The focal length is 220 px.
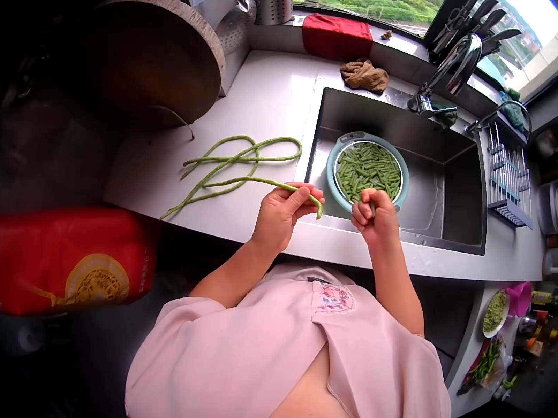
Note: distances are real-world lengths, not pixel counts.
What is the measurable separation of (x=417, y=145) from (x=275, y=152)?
2.069 feet

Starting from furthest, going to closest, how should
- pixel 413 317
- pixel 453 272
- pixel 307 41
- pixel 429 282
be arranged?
pixel 429 282
pixel 307 41
pixel 453 272
pixel 413 317

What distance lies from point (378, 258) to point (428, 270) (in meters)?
0.215

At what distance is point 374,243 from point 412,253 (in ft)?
0.548

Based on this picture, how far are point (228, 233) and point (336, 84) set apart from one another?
0.491 metres

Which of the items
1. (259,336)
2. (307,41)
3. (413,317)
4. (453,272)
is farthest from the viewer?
(307,41)

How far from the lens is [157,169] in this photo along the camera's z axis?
0.484 m

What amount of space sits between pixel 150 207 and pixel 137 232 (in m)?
0.093

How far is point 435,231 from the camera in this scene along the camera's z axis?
0.607 m

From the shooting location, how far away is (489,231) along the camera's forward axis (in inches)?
15.96

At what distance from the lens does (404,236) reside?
0.423 meters

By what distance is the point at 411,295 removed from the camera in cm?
30.6

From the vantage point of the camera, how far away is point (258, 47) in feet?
1.721

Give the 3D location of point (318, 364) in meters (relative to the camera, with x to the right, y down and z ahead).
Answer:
(0.038, 0.167, 0.183)

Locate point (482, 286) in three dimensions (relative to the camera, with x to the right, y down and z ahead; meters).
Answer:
(0.678, 0.270, 0.437)

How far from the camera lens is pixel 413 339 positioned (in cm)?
19.4

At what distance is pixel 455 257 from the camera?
1.332 feet

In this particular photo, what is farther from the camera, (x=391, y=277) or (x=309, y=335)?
(x=391, y=277)

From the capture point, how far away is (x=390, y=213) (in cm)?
31.2

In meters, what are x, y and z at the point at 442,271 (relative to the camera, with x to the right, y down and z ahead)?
(0.407, 0.161, 0.408)

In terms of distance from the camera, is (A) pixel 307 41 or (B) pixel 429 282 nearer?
(A) pixel 307 41

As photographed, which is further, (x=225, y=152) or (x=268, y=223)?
(x=225, y=152)

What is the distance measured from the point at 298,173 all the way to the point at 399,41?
698mm
